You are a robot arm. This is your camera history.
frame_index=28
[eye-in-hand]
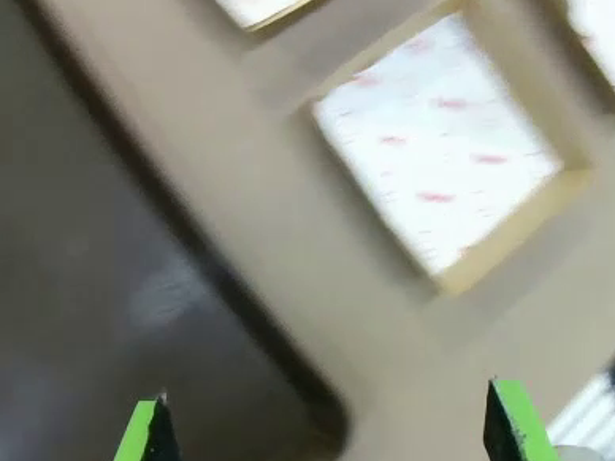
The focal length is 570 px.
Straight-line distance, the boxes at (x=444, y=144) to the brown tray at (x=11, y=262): 275 millimeters.
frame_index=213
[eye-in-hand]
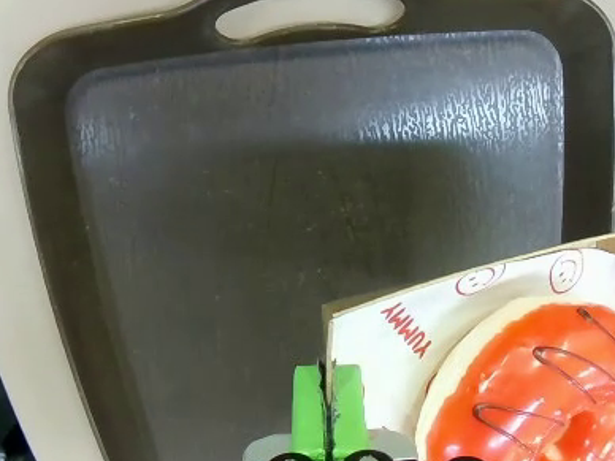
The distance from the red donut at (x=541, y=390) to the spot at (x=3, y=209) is 275 millimeters.
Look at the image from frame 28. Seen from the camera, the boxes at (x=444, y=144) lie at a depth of 353 millimeters.
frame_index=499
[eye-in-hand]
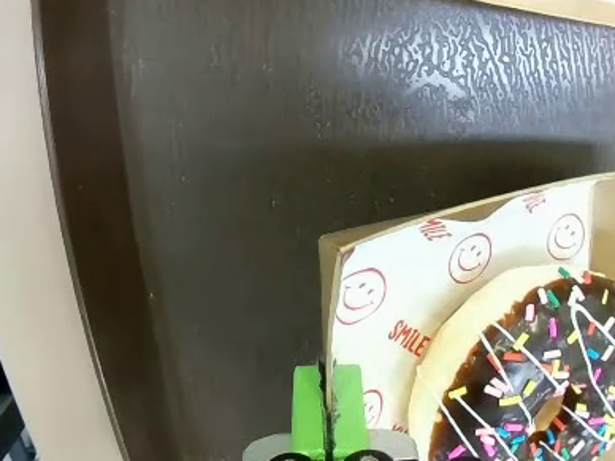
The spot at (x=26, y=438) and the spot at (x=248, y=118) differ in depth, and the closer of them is the spot at (x=248, y=118).
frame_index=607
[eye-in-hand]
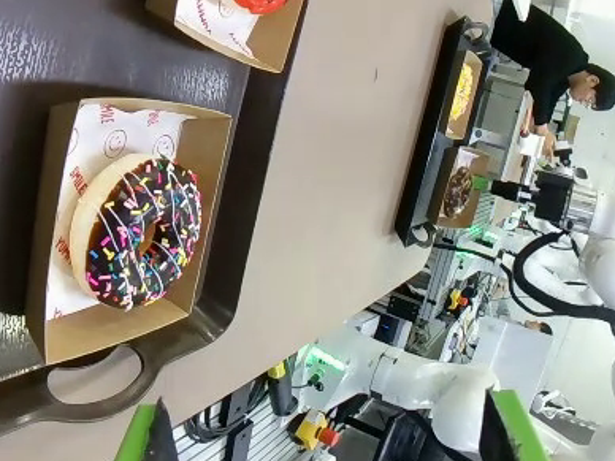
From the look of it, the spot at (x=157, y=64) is 337 millimeters from the camera.
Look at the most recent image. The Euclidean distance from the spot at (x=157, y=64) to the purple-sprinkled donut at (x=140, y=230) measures 105 millimeters.
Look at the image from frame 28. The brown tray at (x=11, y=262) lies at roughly 309 millimeters from the camera.
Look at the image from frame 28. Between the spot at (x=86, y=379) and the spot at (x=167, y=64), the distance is 193 millimeters.
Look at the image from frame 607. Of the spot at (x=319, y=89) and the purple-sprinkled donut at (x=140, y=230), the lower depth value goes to the purple-sprinkled donut at (x=140, y=230).
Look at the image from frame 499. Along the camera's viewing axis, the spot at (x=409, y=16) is 187 millimeters out.
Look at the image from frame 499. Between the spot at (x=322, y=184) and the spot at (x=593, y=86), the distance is 109 millimeters.
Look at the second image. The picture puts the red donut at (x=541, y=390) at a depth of 162 millimeters.
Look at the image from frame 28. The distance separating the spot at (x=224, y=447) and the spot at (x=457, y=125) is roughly 247 millimeters.
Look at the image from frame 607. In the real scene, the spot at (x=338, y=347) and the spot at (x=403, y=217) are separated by 367 millimeters, point to point.
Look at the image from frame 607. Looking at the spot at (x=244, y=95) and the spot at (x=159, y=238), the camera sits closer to the spot at (x=159, y=238).
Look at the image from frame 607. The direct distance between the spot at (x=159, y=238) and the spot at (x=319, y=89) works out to 274 millimeters.
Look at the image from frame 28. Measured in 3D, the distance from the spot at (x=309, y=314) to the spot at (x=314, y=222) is 55 millimeters.
